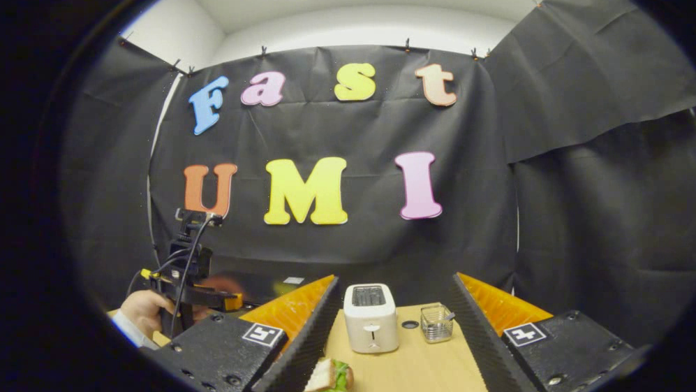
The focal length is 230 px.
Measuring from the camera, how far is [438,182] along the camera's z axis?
0.829m

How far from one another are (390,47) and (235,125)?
92.7 centimetres

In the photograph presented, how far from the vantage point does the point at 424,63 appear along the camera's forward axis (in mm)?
936

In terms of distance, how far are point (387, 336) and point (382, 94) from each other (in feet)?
3.380

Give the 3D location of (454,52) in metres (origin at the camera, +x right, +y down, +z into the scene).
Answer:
(0.572, -0.964, 0.944)

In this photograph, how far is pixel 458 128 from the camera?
2.754 ft

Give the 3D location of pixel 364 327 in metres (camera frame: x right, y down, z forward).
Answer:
(0.022, 0.325, 0.412)

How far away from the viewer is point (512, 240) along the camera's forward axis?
753 mm

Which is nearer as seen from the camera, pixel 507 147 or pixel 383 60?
pixel 507 147

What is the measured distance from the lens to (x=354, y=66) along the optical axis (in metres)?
0.947

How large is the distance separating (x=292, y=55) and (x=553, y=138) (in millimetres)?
1285

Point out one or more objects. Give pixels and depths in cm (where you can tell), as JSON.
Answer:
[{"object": "small wire basket", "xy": [436, 323]}, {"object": "oven", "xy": [271, 284]}, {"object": "sandwich", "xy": [332, 378]}, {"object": "white toaster", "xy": [371, 318], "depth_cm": 41.6}, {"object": "wooden table", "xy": [413, 374]}]

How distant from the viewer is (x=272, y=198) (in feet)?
2.929

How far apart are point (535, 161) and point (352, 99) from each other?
0.824 metres

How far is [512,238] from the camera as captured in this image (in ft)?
2.469

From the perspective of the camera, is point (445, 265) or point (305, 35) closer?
point (445, 265)

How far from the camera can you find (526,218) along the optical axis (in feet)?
2.227
